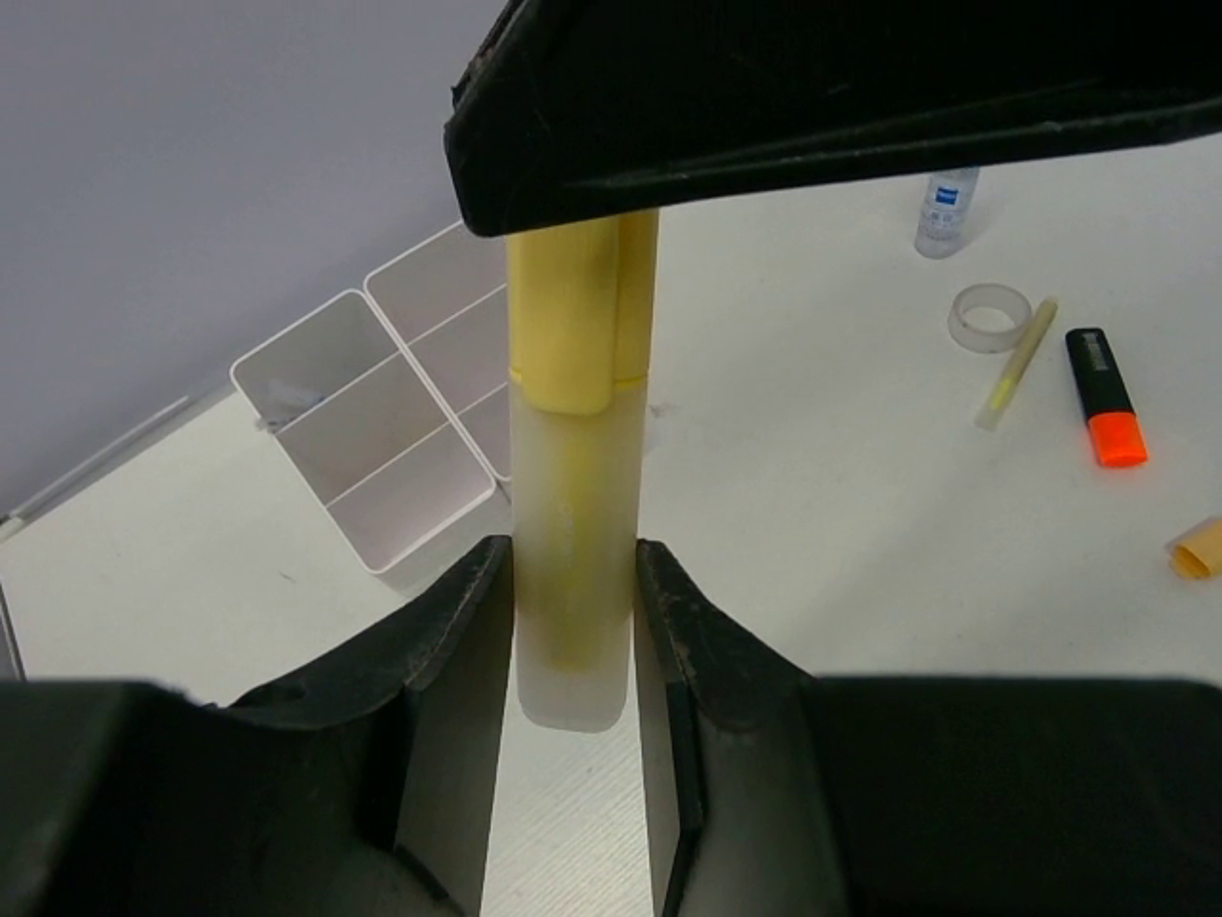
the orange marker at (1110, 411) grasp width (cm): 2.7
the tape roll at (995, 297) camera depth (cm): 54.3
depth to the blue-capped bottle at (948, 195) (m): 0.520
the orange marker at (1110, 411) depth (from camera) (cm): 47.2
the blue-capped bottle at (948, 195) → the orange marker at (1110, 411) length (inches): 7.2
